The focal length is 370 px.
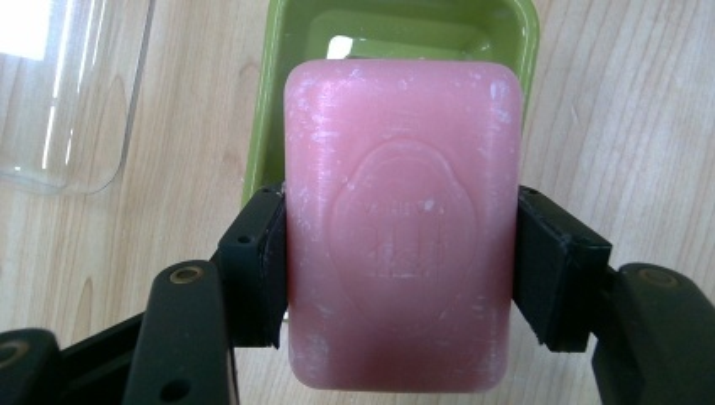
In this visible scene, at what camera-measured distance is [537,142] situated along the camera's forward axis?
0.153 meters

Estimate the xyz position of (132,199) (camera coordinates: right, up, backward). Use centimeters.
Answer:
(-10.6, 0.1, -17.0)

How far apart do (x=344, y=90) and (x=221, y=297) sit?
4.3 centimetres

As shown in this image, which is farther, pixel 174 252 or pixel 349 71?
pixel 174 252

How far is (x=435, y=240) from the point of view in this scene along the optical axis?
0.246ft

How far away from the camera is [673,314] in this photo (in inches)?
2.31

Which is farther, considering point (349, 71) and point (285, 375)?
point (285, 375)

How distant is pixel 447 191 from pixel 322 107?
2.9cm

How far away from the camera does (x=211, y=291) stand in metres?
0.065

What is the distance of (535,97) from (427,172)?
108 mm

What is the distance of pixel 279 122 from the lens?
0.132 m

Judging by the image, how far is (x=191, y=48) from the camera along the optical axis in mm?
164

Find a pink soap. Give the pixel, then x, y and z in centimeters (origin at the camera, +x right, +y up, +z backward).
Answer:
(402, 220), at (0.9, -0.3, -7.3)

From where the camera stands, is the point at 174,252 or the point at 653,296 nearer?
the point at 653,296

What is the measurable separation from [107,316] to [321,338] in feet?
0.490

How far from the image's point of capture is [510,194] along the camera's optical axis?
77mm

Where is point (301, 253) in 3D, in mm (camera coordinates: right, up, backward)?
(-12, -11, -76)

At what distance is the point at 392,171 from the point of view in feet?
0.229
